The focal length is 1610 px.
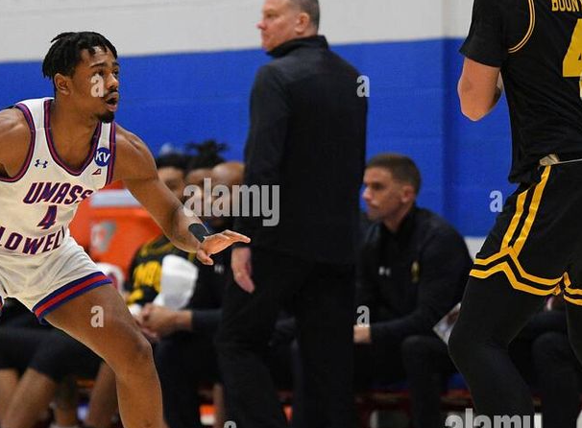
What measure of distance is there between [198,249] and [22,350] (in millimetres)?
2983

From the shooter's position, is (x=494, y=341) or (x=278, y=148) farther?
(x=278, y=148)

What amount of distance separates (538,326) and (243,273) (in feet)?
4.20

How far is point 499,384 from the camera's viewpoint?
14.1ft

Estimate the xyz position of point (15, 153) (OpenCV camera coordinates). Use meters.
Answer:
(-0.84, -0.19, 4.86)

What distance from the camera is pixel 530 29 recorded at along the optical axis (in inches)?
175

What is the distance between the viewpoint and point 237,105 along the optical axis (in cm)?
907

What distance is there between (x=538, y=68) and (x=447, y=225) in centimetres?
281

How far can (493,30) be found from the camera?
4432 millimetres

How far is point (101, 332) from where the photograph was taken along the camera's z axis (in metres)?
4.93

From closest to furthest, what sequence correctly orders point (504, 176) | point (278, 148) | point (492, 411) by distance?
point (492, 411)
point (278, 148)
point (504, 176)

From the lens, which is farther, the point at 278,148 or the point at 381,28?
the point at 381,28

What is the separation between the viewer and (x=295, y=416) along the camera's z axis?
7224mm

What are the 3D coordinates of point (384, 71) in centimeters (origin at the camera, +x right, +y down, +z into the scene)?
(50, -77, 869)

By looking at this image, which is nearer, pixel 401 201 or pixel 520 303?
pixel 520 303

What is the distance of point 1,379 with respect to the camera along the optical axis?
7744mm

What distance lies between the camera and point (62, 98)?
16.2 ft

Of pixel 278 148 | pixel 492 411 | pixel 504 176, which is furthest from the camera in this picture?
pixel 504 176

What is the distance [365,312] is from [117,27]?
2.85m

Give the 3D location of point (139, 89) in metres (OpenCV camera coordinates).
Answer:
(-0.88, -0.72, 9.32)

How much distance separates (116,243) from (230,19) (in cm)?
142

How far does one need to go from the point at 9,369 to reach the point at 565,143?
406 cm

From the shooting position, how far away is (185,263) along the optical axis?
765cm
